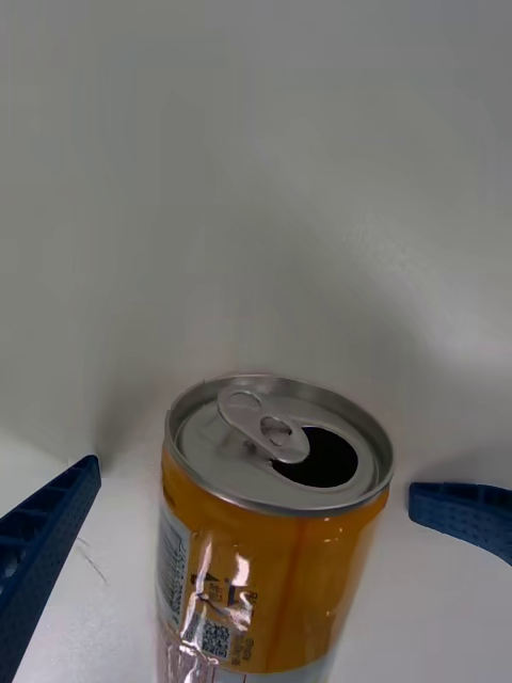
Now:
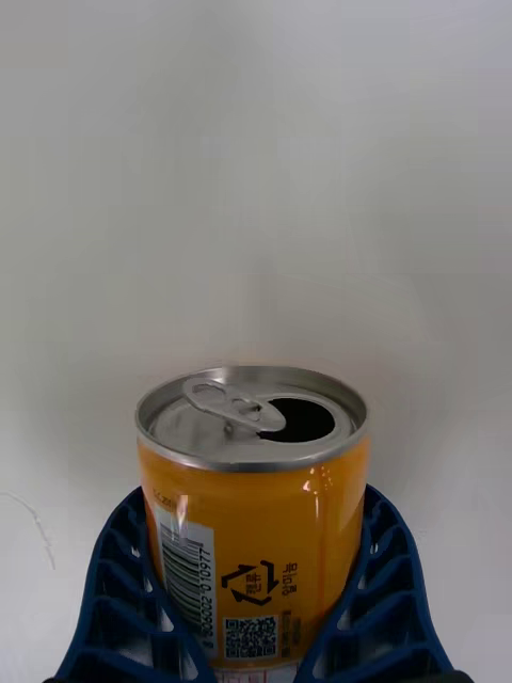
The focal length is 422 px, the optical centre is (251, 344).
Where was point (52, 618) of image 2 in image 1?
[118, 631]
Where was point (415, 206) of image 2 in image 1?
[411, 170]
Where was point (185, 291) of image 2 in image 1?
[164, 316]
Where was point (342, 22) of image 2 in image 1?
out of view
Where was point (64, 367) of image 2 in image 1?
[61, 413]
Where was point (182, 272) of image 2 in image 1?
[156, 296]
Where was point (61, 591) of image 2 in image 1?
[119, 609]
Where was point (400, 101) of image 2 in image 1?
[373, 37]
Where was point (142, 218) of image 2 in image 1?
[97, 244]
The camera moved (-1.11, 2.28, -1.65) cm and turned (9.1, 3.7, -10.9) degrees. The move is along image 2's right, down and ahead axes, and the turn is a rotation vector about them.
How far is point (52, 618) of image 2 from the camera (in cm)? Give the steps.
Same point in image 1: (118, 631)
Lens distortion: too large to triangulate
Depth ~ 16.5 cm
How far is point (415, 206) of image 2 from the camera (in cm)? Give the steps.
Same point in image 1: (411, 170)
Lens distortion: small
Without the rotation = (411, 170) rotated by (-9.1, -3.7, 10.9) degrees = (396, 275)
Disparity in y = 275 - 206 = 69 px
Pixels from centre = 275 - 344 = -69 px
Depth = (focal length * move down - pixels from centre * move ahead) / disparity = (422 * 2.28 - (-69) * (-1.65)) / 69 = (962.16 - 113.85) / 69 = 848.31 / 69 = 12.3 cm
